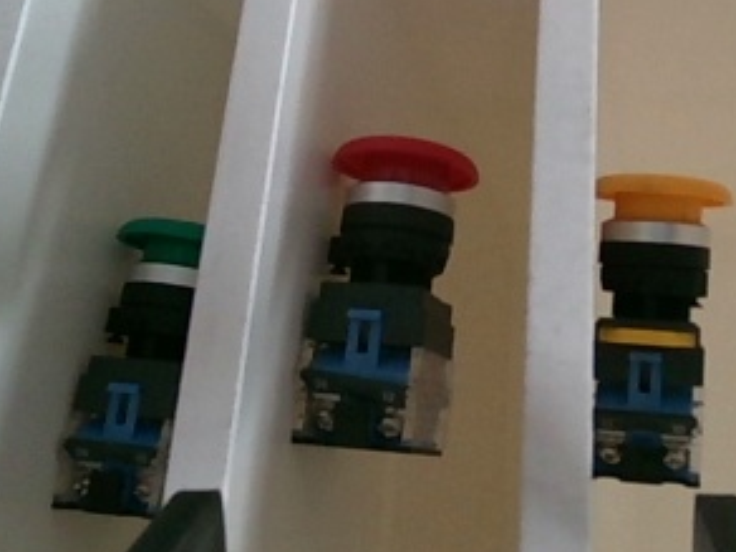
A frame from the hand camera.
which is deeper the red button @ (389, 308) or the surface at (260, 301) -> red button @ (389, 308)
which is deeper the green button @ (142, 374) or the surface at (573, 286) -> green button @ (142, 374)
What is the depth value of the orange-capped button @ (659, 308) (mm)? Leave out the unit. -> 247
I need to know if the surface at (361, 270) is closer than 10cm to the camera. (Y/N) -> N.
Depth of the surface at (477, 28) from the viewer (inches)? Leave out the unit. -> 11.8
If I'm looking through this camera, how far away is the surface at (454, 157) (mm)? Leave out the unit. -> 251
